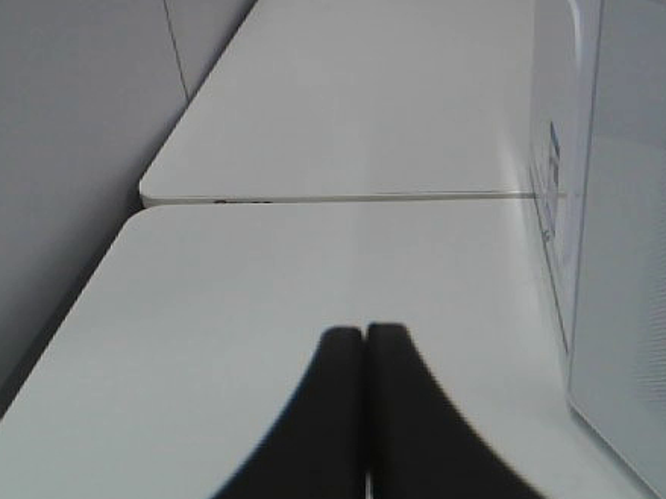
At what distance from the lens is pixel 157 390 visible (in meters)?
0.48

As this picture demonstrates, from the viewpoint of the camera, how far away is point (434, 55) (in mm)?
846

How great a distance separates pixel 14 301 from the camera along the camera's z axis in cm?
53.8

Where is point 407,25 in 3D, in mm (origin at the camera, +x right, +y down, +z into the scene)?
(94, -286, 934)

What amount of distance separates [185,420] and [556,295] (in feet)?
0.78

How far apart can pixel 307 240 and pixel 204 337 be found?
0.12 meters

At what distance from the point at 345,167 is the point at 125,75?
21.7 cm

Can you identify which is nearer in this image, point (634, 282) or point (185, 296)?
point (634, 282)

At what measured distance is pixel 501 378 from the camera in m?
0.45

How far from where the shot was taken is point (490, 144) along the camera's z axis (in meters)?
0.67

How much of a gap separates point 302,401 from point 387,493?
0.065 ft

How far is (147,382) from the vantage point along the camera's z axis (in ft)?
1.59

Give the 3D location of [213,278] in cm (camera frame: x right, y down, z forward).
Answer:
(-8.9, 2.1, 56.4)

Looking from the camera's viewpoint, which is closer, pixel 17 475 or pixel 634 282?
pixel 634 282

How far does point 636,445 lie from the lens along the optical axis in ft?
1.21

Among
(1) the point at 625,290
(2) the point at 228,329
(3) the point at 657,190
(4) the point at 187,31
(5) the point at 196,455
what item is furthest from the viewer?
(4) the point at 187,31

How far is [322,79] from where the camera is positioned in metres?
0.83

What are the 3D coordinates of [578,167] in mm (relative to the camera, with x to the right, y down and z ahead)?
(111, -37, 333)

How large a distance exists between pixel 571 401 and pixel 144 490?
0.24 metres

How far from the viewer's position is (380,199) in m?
0.62

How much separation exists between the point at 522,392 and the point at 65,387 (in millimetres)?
284

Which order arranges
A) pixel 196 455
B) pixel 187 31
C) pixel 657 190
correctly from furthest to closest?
1. pixel 187 31
2. pixel 196 455
3. pixel 657 190
